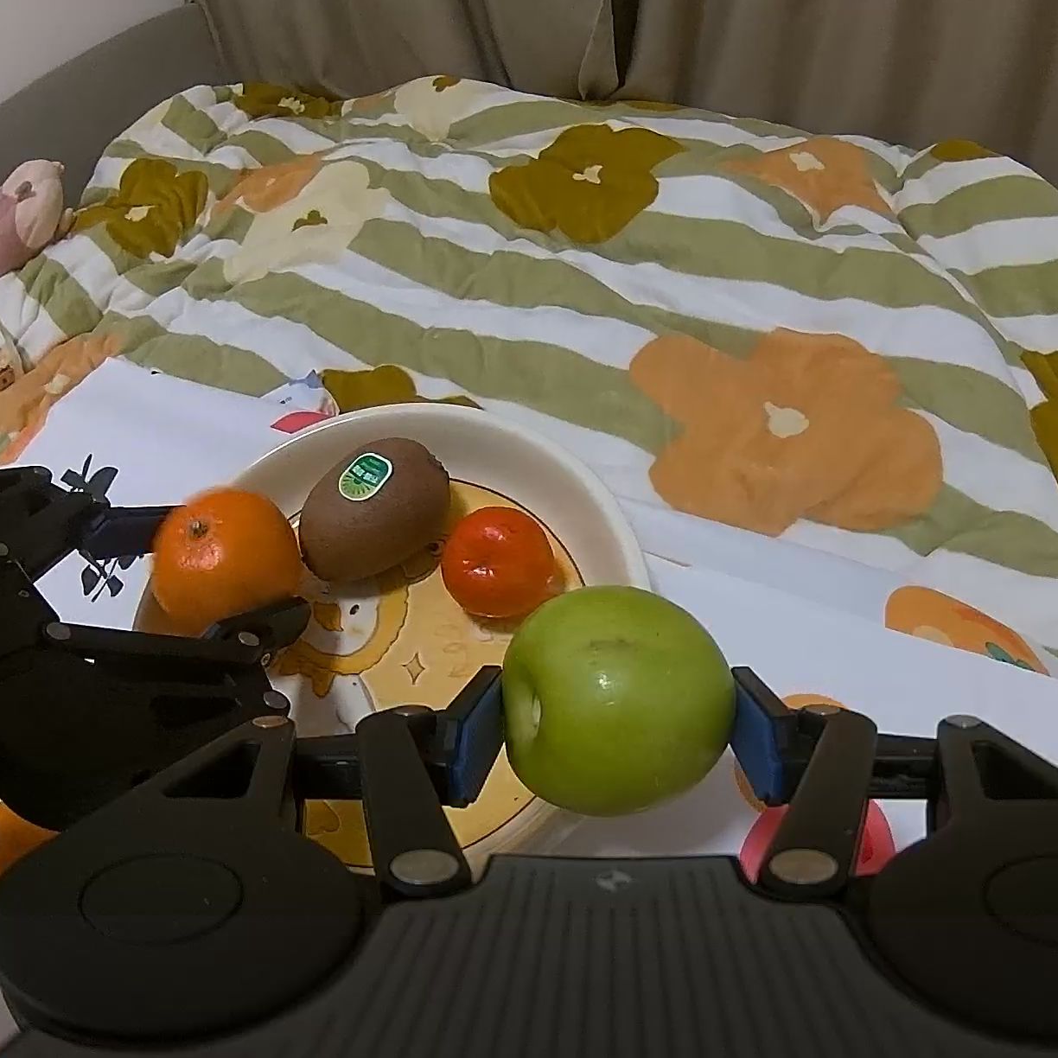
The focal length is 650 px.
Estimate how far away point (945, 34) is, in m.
0.696
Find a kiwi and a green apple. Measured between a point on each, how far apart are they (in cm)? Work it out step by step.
Kiwi: at (378, 508), depth ≈ 21.9 cm
Green apple: at (618, 691), depth ≈ 11.0 cm
Difference in the image plane ≈ 9.0 cm
Depth difference = 21.9 - 11.0 = 10.9 cm
Total distance = √(difference in the image plane² + depth difference²) = √(9.0² + 10.9²) = 14.1 cm
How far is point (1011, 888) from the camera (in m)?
0.047
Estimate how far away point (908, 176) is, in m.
0.788
